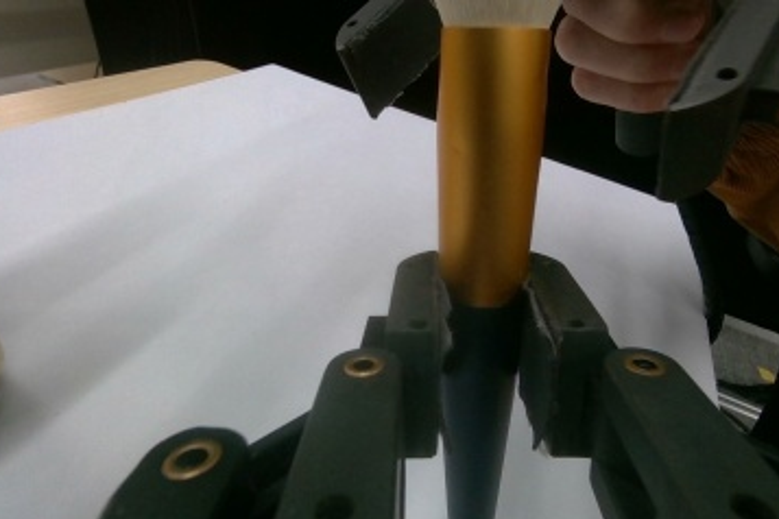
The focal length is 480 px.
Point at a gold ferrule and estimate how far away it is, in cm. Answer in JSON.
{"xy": [494, 57], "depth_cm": 7.1}
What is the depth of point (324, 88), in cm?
53.0
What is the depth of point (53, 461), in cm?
16.7
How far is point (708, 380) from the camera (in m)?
0.277
